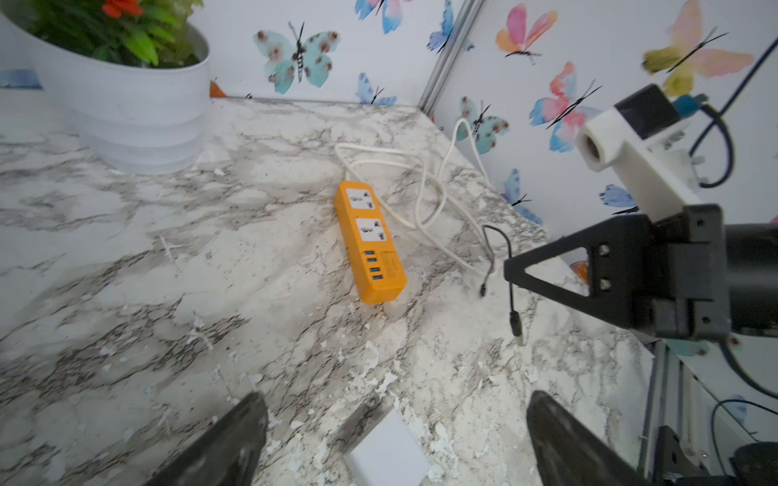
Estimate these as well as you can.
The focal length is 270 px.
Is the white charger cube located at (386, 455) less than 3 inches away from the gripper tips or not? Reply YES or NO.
NO.

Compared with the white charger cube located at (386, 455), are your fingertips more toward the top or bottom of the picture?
Top.

